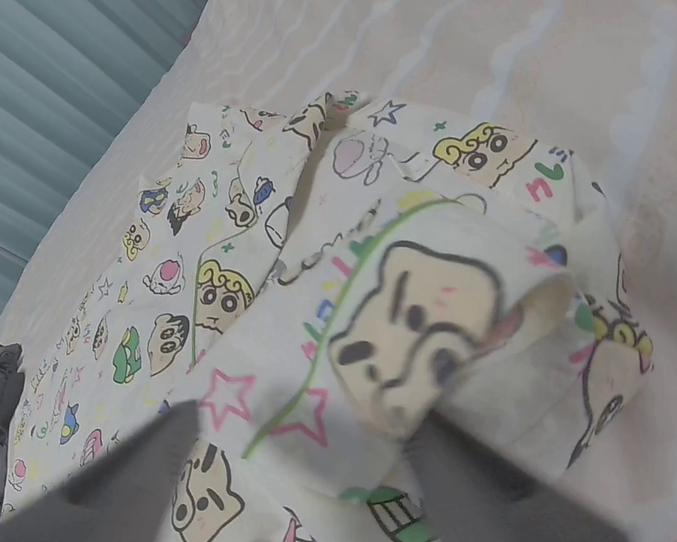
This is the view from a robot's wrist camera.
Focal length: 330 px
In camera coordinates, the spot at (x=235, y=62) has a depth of 42 cm.
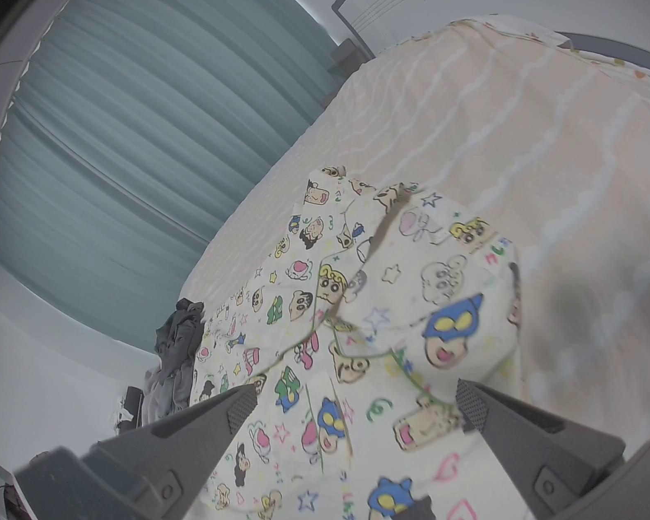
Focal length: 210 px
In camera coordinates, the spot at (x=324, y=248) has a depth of 30 cm.
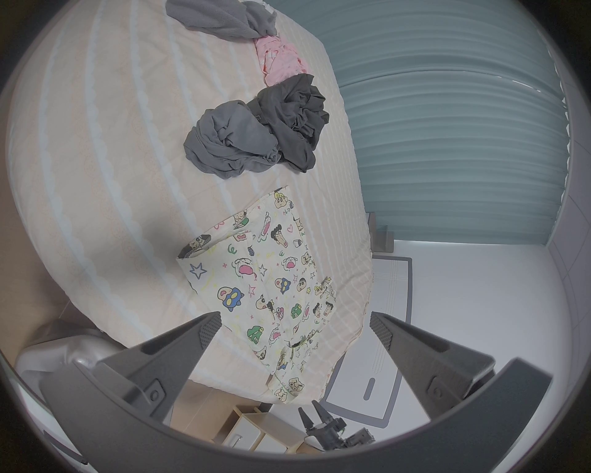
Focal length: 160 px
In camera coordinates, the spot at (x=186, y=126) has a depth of 19 cm.
